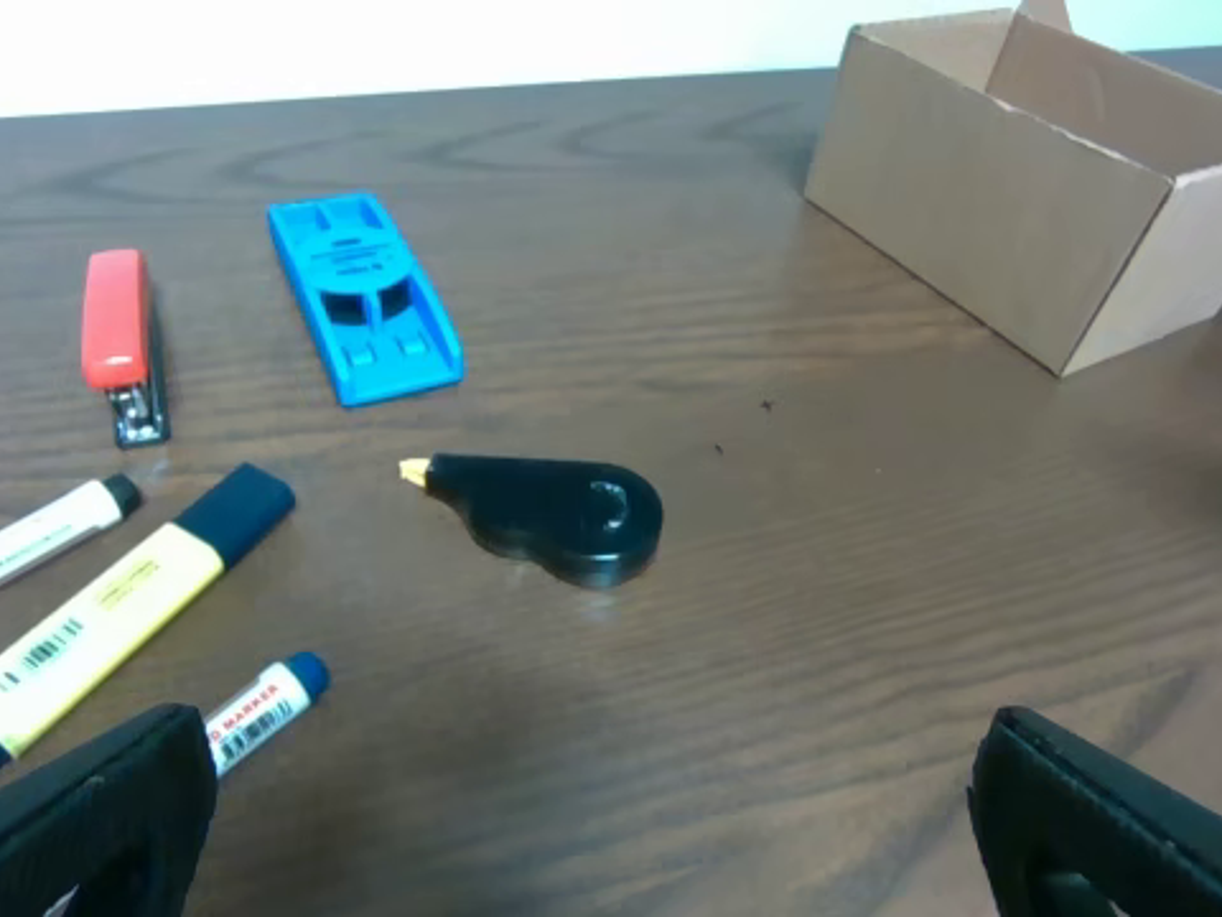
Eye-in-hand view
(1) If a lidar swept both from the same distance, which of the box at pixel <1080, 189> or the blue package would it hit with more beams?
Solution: the box
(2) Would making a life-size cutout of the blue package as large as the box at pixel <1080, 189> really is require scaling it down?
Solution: no
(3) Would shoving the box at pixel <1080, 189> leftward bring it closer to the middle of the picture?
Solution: yes
